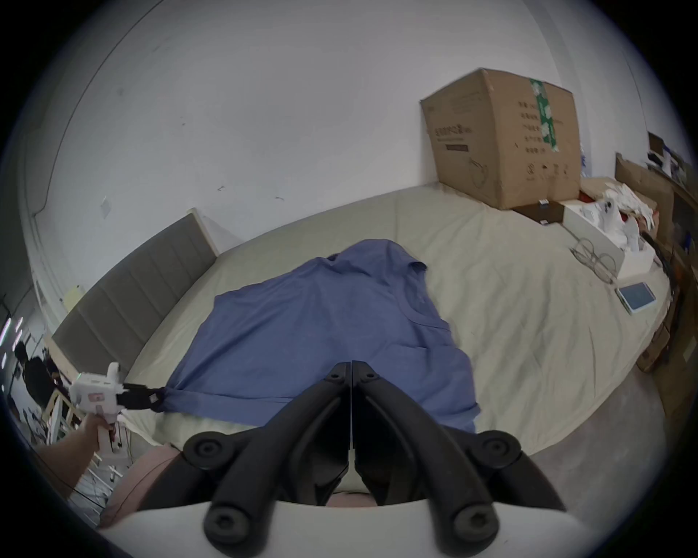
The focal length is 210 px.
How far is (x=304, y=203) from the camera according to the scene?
114.3cm

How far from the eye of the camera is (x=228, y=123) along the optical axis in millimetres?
828

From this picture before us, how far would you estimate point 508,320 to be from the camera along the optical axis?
0.264m

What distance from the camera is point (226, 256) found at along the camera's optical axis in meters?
1.121

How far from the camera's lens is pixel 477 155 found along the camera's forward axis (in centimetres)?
58.5

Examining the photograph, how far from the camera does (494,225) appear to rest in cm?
49.7

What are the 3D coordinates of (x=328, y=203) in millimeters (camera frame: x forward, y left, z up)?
(1146, 120, 443)

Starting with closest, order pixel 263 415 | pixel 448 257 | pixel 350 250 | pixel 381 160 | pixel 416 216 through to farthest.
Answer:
pixel 263 415 → pixel 448 257 → pixel 350 250 → pixel 416 216 → pixel 381 160

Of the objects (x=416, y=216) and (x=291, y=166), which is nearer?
(x=416, y=216)

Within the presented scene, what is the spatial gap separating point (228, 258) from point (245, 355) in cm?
90.6

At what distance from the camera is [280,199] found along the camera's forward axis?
44.09 inches

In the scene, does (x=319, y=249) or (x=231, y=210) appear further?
(x=231, y=210)

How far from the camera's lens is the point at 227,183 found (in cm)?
103.5

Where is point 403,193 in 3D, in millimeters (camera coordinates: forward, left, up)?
(1006, -290, 456)

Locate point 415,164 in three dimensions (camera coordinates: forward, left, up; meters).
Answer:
(1.021, -0.379, 0.654)

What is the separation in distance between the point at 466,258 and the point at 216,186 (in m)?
1.362

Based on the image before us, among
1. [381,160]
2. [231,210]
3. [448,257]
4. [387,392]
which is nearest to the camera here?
[387,392]

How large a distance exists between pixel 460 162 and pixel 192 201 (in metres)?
1.580

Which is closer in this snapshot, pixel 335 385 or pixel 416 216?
pixel 335 385

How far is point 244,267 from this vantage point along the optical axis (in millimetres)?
815

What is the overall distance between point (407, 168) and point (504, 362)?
3.646 ft

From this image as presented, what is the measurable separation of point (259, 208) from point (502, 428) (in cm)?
136.8

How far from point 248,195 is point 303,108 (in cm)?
59.9
